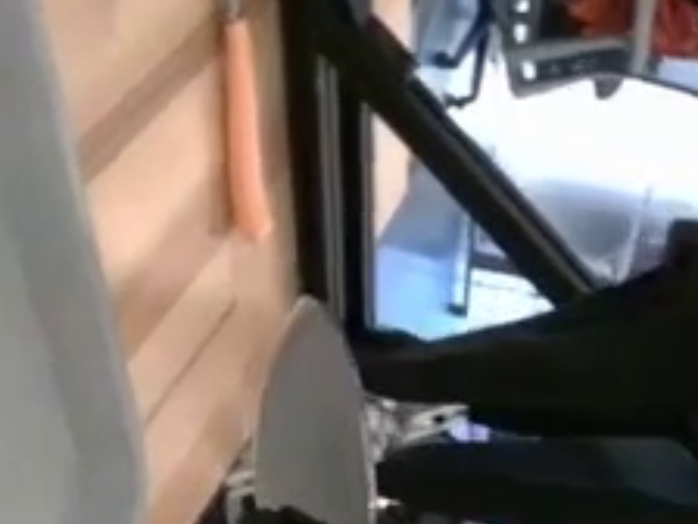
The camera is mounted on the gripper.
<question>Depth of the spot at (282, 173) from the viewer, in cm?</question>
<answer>Somewhere near 55.0 centimetres.</answer>
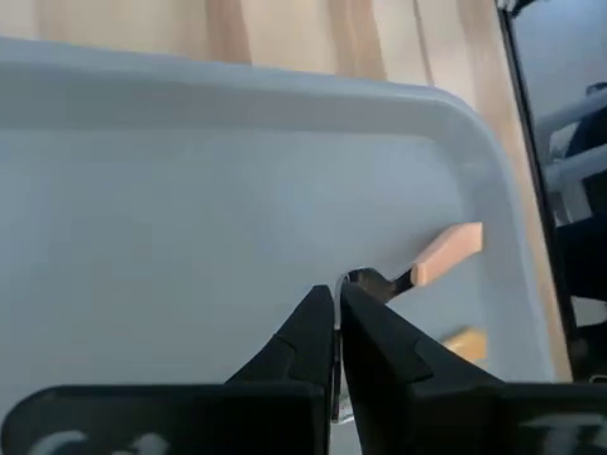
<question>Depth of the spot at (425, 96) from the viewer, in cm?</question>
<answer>Somewhere near 23.5 centimetres.</answer>
